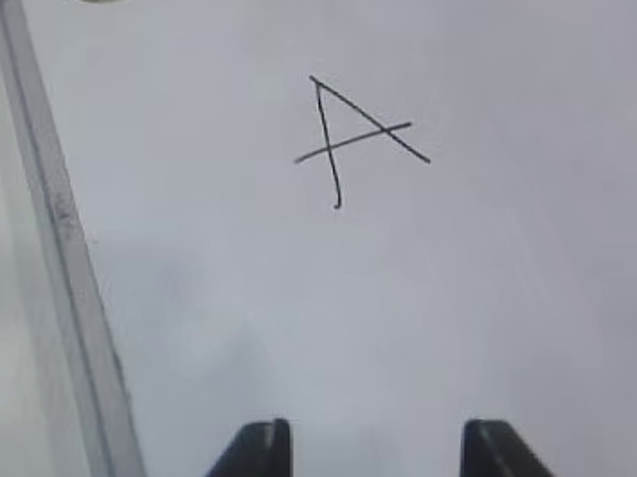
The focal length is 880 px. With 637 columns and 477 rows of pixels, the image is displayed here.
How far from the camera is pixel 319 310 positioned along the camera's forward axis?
0.35 m

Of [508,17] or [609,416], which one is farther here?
[508,17]

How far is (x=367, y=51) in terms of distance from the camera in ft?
1.42

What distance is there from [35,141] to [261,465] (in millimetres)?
347

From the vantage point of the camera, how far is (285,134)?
15.99 inches

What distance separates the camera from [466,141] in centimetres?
39.4

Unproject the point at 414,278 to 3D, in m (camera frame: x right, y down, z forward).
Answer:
(0.039, 0.016, 0.356)

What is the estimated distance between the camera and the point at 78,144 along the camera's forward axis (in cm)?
41.1

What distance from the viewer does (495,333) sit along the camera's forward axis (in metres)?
0.34

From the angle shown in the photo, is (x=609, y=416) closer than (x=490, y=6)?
Yes

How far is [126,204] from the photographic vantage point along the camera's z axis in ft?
1.28

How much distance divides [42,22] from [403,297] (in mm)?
244

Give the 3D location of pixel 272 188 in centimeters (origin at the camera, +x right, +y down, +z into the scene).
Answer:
(-2.0, -2.2, 38.9)

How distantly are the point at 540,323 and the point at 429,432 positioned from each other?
64 millimetres

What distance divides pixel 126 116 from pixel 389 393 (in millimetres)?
187

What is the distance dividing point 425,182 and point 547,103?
0.07m

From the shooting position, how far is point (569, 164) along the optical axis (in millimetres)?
382

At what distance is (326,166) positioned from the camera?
0.39 meters

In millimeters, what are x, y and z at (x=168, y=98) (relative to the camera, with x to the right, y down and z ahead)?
(-71, -66, 424)

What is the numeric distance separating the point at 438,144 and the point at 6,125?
0.21 m
